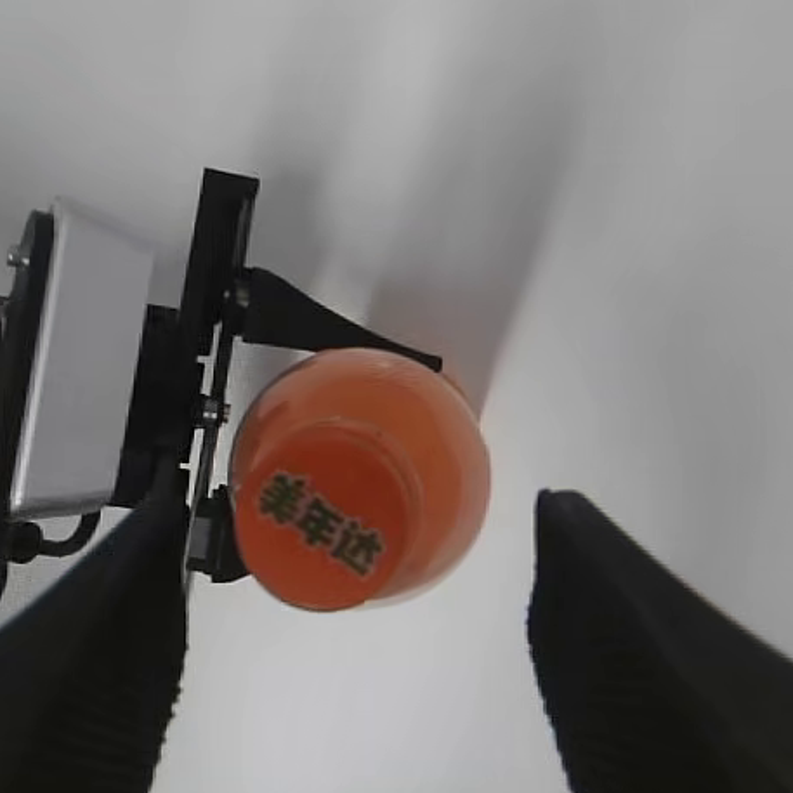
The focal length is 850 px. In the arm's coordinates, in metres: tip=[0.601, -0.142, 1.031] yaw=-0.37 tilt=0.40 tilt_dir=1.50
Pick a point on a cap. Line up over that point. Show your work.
Cap: at (316, 507)
Spot straight below the gripper: (370, 538)
Offset right in the image: about -0.008 m
Offset up in the image: about 0.004 m
Image right, in the arm's axes = (cos(yaw), sin(yaw)) = (cos(-0.37), sin(-0.37)) = (0.932, -0.362)
Image up, in the arm's axes = (-sin(yaw), cos(yaw)) = (0.362, 0.932)
Move = offset right * image right + offset up * image up = -0.008 * (0.932, -0.362) + 0.004 * (0.362, 0.932) = (-0.006, 0.007) m
Goal = tip + move = (0.601, -0.142) + (-0.006, 0.007) = (0.595, -0.135) m
Distance to move = sqrt((-0.006)^2 + 0.007^2) = 0.009 m
Lined up before the move (within 0.02 m)? 0.009 < 0.02, so yes
